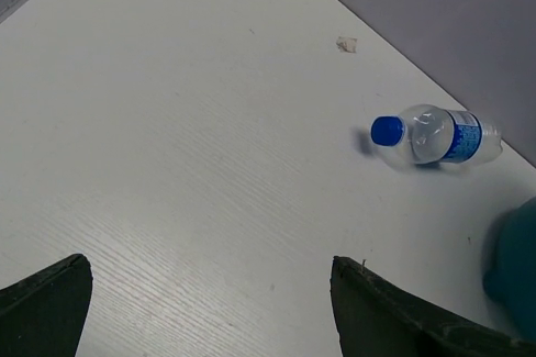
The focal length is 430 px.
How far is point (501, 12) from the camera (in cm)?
44.6
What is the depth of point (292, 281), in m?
0.39
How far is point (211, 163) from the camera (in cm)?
39.7
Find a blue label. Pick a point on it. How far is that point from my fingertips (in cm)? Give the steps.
Where the fingertips would meet: pixel (209, 265), depth ≈ 14.9 cm
Blue label: pixel (468, 130), depth ≈ 44.6 cm
Ahead = object depth − fingertip depth = 44.6 − 14.9 = 29.7 cm
Right of the fingertips ≈ 26.0 cm
Down from the fingertips ≈ -10.8 cm
Distance = √(ahead² + right² + down²) = √(29.7² + 26.0² + (-10.8)²) = 40.9 cm
